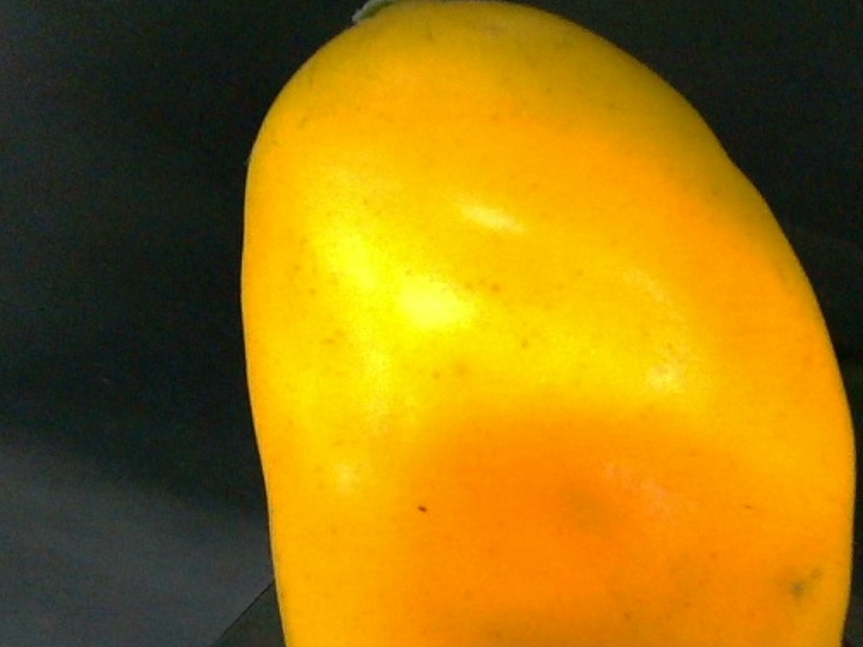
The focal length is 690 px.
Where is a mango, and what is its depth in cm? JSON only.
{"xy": [549, 407], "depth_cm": 5.7}
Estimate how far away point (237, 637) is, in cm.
7.2
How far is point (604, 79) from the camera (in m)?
0.063
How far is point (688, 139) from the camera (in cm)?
6.5
